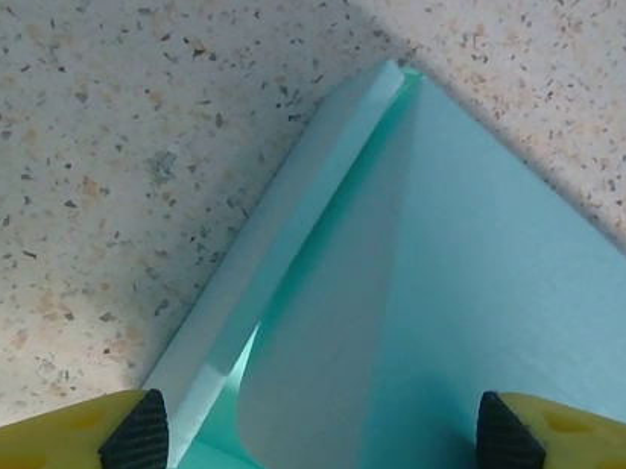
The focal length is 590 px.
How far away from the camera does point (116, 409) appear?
82 mm

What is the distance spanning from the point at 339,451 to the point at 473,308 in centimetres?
4.0

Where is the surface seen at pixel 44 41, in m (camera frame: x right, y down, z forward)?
(-0.065, -0.047, 0.141)

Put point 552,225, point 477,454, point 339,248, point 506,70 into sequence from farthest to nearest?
point 506,70 > point 552,225 > point 339,248 > point 477,454

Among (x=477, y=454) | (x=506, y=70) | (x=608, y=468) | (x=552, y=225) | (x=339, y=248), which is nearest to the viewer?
(x=608, y=468)

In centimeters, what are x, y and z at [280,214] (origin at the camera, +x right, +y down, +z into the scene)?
(-0.7, -0.5, 13.5)

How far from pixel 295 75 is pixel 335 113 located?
2.9 cm

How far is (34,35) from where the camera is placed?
0.458ft

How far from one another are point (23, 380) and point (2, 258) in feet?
0.098

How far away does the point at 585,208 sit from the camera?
21.7 cm

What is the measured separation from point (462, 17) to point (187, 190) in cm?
10.7

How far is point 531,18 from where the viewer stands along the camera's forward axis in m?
0.202

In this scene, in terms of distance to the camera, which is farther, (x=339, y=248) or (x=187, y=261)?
(x=187, y=261)

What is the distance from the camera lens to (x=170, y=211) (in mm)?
155

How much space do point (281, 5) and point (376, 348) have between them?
0.110m

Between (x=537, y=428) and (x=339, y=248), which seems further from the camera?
(x=339, y=248)

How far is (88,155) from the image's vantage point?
5.76 inches

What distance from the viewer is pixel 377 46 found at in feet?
0.583

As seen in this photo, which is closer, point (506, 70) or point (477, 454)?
point (477, 454)

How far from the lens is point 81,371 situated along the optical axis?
14.9cm

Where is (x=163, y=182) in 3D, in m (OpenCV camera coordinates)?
(-0.039, -0.014, 0.154)

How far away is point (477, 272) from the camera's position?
11.8 cm

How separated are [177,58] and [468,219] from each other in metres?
0.086
